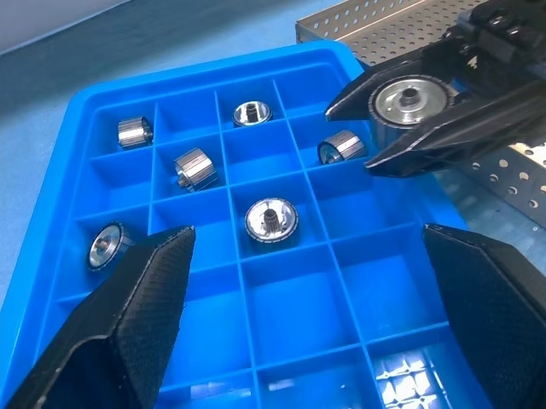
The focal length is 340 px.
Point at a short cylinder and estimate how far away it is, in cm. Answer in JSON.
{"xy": [196, 164], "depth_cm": 23.6}
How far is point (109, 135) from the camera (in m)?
0.277
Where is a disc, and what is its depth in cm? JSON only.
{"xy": [270, 221], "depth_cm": 21.1}
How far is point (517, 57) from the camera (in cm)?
13.4
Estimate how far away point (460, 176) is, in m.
0.252
